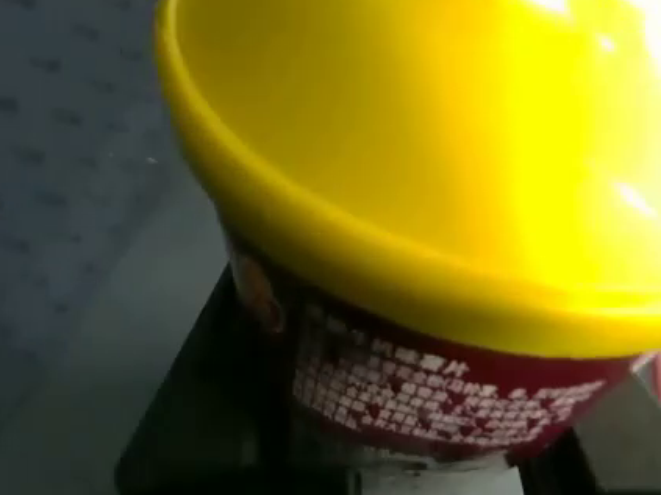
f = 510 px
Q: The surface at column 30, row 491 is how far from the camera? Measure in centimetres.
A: Estimated at 20 centimetres.
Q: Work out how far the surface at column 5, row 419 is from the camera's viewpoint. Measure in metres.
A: 0.21 metres.
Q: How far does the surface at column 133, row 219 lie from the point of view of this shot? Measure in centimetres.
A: The depth is 28 centimetres.
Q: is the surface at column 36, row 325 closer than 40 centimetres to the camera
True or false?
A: true
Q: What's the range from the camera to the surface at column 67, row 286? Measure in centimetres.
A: The camera is 24 centimetres from the surface at column 67, row 286.
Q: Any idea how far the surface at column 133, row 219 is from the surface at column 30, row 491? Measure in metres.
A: Straight line: 0.14 metres.
